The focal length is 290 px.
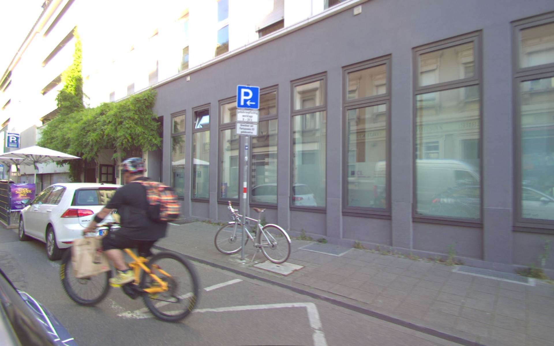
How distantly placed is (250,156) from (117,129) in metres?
6.63

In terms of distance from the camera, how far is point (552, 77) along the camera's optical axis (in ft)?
14.8

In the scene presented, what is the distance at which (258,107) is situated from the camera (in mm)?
5349

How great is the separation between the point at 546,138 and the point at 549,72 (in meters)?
1.00

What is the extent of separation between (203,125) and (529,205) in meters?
9.24

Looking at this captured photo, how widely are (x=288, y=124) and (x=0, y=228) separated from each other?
9622 millimetres

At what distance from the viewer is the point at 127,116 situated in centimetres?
1121

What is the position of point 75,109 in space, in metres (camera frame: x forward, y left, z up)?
(17.61, 12.06, 3.74)

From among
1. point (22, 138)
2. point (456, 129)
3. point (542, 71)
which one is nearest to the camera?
point (542, 71)

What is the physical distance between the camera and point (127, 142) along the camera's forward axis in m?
11.6

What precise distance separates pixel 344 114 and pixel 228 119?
14.5 feet

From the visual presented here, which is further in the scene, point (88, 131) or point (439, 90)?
point (88, 131)

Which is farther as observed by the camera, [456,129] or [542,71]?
[456,129]

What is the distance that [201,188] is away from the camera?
3107mm

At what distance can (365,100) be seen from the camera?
19.7ft

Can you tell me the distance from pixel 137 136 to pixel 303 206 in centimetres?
760

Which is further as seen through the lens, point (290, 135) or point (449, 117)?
point (290, 135)

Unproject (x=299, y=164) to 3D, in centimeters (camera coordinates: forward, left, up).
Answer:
(750, -69, 19)

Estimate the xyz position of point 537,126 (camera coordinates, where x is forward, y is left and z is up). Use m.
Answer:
(4.60, -4.24, 0.71)

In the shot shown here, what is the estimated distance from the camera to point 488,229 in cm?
461

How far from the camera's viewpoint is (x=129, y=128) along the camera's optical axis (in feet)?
36.6

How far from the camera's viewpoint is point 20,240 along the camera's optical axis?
22.9ft

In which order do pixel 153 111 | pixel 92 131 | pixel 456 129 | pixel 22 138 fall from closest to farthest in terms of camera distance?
pixel 456 129, pixel 153 111, pixel 92 131, pixel 22 138
